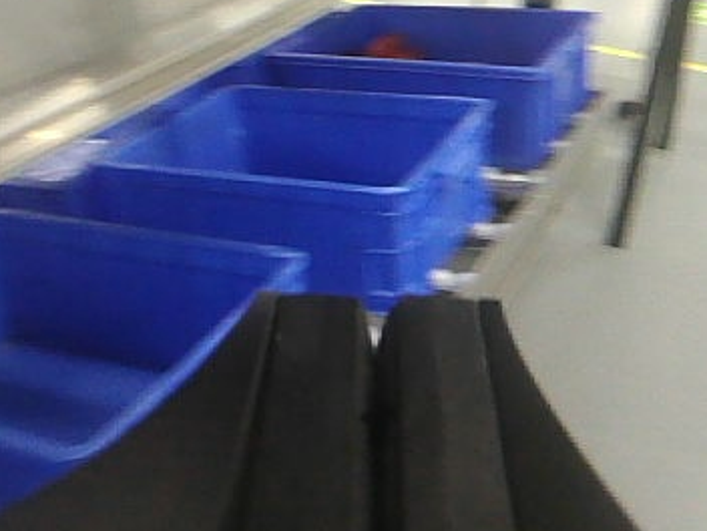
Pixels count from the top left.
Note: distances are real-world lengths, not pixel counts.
Between pixel (x=412, y=423) and pixel (x=346, y=171), the distance is 1.18 m.
The z-distance from the camera to pixel (x=304, y=97) is 1.26 m.
Along the camera's viewing axis, pixel (x=272, y=169) is 1.33 m out.
Pixel (x=412, y=423) has a depth from the camera of 0.10 m.
